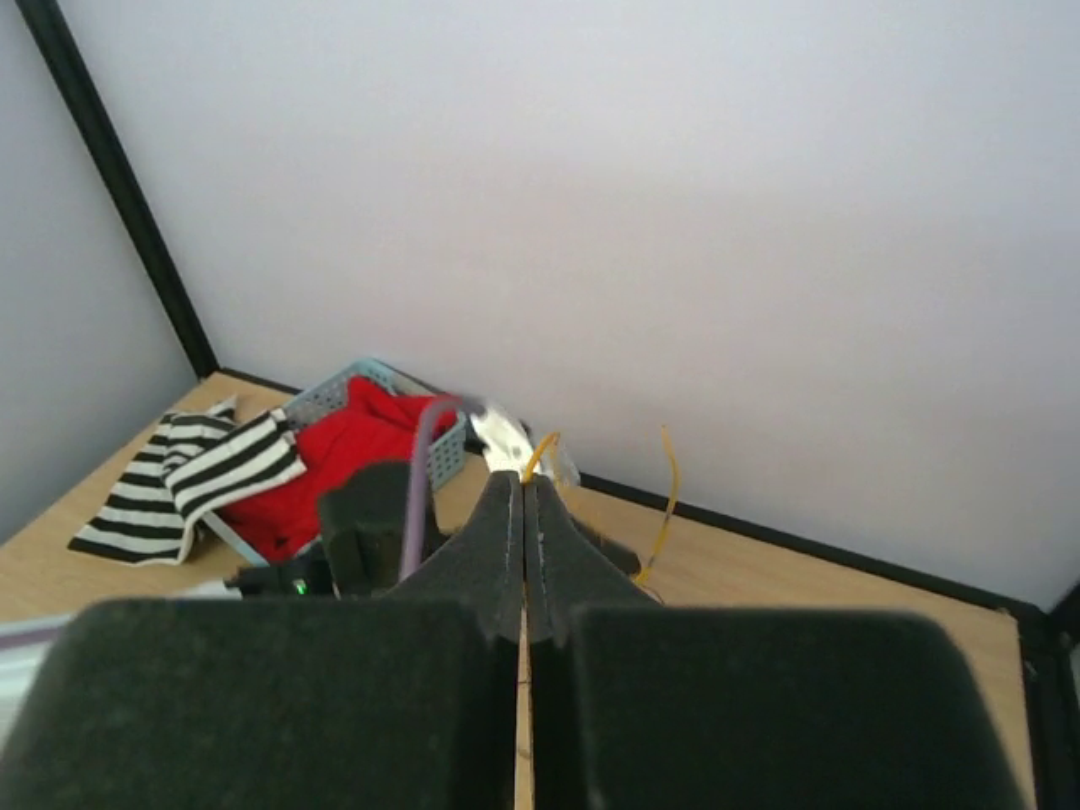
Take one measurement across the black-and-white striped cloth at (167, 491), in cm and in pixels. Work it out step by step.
Actual span ~ 27.6 cm
Endpoints: (87, 550), (281, 410)
Span in the image = sqrt((281 - 87)**2 + (550 - 410)**2) = 239 px
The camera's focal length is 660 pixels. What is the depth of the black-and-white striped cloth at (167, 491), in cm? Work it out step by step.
Distance = focal length * actual span / span in the image = 660 * 27.6 / 239 = 76.2 cm
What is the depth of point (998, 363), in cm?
55.5
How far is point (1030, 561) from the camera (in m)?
0.669
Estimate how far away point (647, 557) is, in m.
0.745
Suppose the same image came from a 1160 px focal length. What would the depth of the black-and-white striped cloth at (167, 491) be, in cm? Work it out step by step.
Distance = focal length * actual span / span in the image = 1160 * 27.6 / 239 = 134.0 cm
